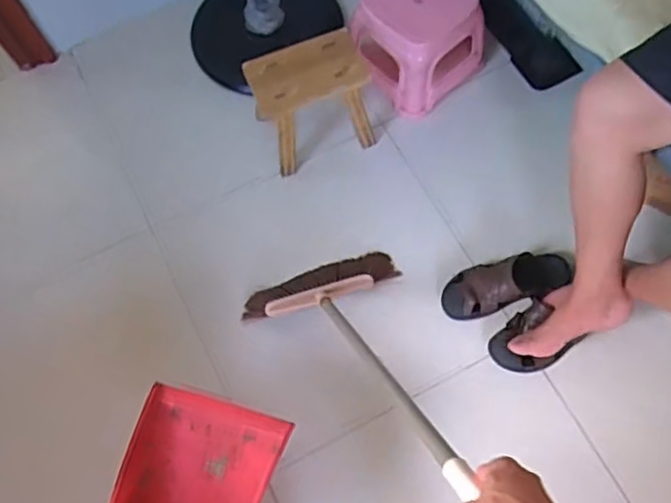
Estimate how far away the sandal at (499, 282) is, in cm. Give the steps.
Opposite edges: (441, 304), (569, 261)
Actual span ≈ 28.1 cm
Apparent span = √((569 − 441)² + (304 − 261)²) = 135 px
Focal length ≈ 650 px
Depth = focal length × actual span ÷ apparent span = 650 × 28.1 ÷ 135 = 135.3 cm
